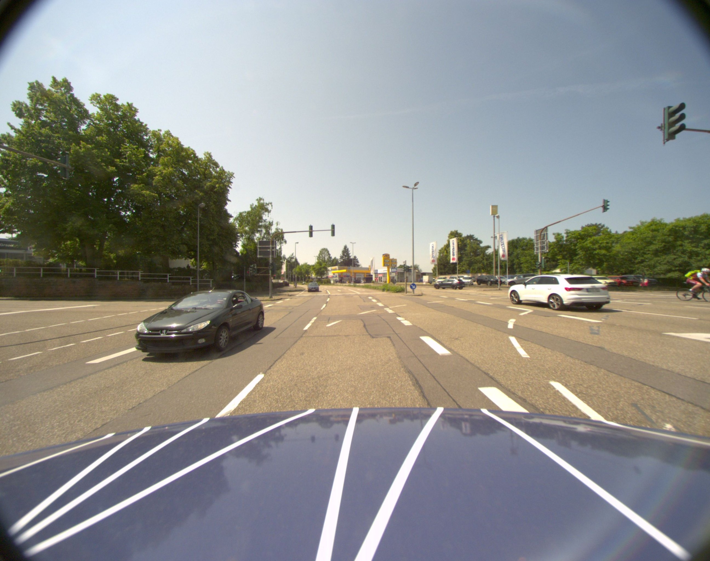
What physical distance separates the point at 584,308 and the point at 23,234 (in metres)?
42.8

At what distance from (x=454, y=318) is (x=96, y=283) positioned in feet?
100

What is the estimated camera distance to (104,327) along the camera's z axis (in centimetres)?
942

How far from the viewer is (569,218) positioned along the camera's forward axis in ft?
68.8

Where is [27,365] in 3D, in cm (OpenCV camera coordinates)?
(-707, 177, 536)

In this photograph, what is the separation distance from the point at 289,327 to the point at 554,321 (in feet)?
31.2

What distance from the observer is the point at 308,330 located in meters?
8.52

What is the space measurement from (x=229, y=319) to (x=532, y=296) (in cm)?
1314

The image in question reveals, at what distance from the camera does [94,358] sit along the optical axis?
576cm

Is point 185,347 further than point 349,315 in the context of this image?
No

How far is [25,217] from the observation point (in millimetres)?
20722

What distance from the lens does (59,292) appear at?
72.1ft

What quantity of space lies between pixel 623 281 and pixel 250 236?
5322 cm

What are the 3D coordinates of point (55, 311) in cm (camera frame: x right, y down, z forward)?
(-1708, 157, 1415)

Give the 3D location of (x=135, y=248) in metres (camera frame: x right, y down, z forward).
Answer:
(-26.19, -4.15, 29.57)

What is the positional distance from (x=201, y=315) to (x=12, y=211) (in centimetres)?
2943

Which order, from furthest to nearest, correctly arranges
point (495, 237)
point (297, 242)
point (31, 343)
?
1. point (297, 242)
2. point (495, 237)
3. point (31, 343)

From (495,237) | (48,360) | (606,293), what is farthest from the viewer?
(495,237)

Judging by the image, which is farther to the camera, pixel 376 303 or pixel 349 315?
pixel 376 303

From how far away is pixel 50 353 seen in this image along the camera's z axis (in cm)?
630

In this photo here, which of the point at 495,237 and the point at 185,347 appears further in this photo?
the point at 495,237

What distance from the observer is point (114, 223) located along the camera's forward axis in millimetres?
26152

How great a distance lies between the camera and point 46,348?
22.0ft
